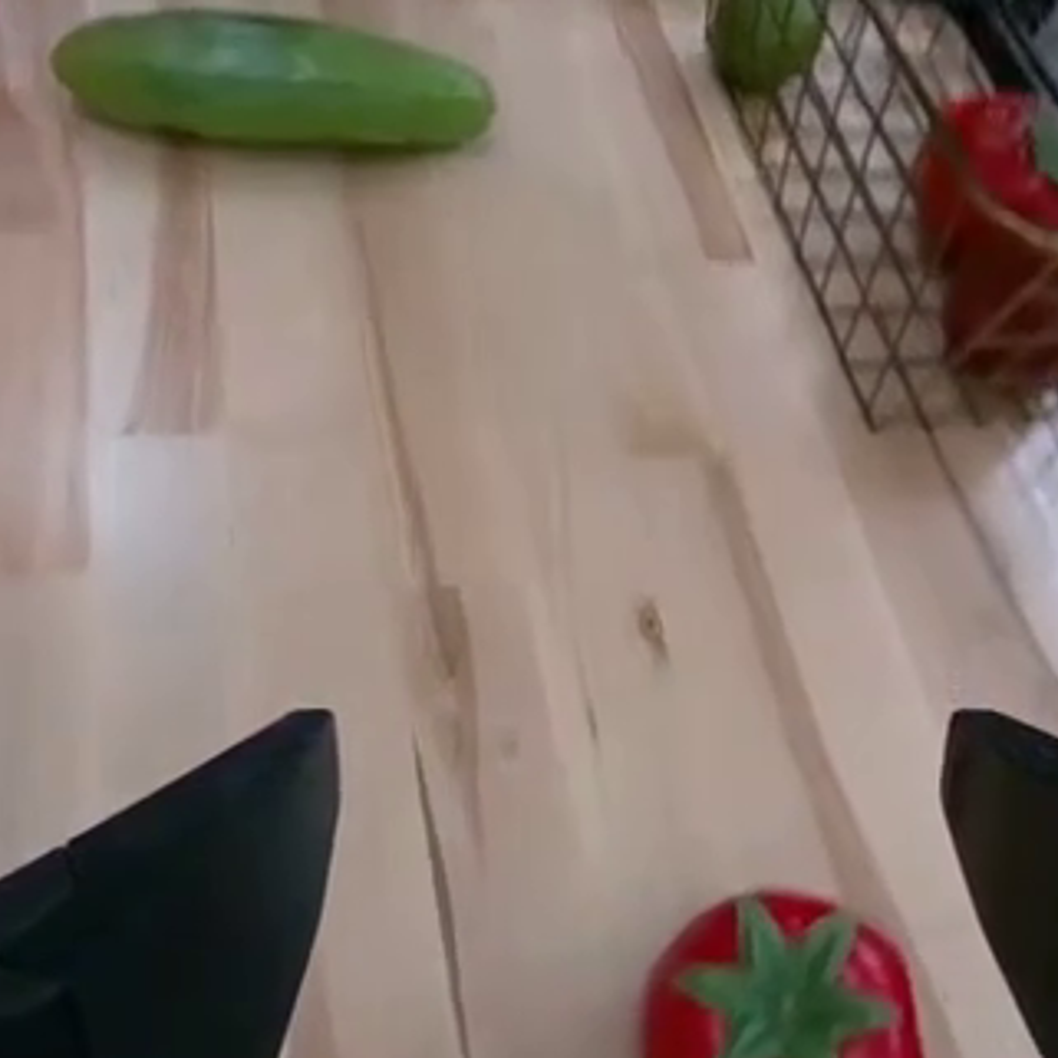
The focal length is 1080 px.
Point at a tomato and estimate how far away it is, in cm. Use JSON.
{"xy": [782, 1010], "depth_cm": 24.2}
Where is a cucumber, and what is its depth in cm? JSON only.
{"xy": [262, 80], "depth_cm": 39.7}
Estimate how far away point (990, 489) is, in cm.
42.2
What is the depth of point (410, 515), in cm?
35.6
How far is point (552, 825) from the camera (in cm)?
31.5
